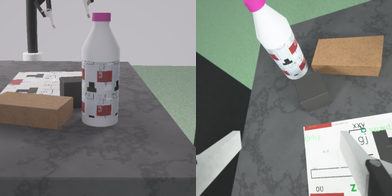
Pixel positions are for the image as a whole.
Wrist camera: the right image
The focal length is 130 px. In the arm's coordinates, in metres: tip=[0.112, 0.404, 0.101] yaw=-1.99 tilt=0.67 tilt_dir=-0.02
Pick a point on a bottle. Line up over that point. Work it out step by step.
Bottle: at (277, 38)
Where the gripper would land if it went straight down: (325, 151)
Gap right in the image ≈ -0.050 m
Gap up in the image ≈ 0.175 m
Image right, in the arm's axes = (cos(yaw), sin(yaw)) = (cos(-1.99), sin(-1.99)) = (-0.407, -0.913)
Image up, in the arm's axes = (-sin(yaw), cos(yaw)) = (0.913, -0.407)
Move = gap right * image right + gap up * image up = -0.050 * (-0.407, -0.913) + 0.175 * (0.913, -0.407) = (0.180, -0.026) m
Goal = tip + move = (0.112, 0.404) + (0.180, -0.026) = (0.292, 0.378) m
Distance to move = sqrt(0.180^2 + (-0.026)^2) = 0.182 m
Lined up to begin with (within 0.02 m)? 0.182 >= 0.02, so no
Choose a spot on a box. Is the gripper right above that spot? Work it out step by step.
Box: at (349, 56)
Where the gripper would land if it went straight down: (325, 151)
Gap right in the image ≈ 0.067 m
Gap up in the image ≈ 0.180 m
Image right, in the arm's axes = (cos(yaw), sin(yaw)) = (cos(-1.99), sin(-1.99)) = (-0.407, -0.913)
Image up, in the arm's axes = (-sin(yaw), cos(yaw)) = (0.913, -0.407)
Move = gap right * image right + gap up * image up = 0.067 * (-0.407, -0.913) + 0.180 * (0.913, -0.407) = (0.137, -0.134) m
Goal = tip + move = (0.112, 0.404) + (0.137, -0.134) = (0.249, 0.270) m
Distance to move = sqrt(0.137^2 + (-0.134)^2) = 0.192 m
Lined up (within 0.02 m)? 0.192 >= 0.02, so no
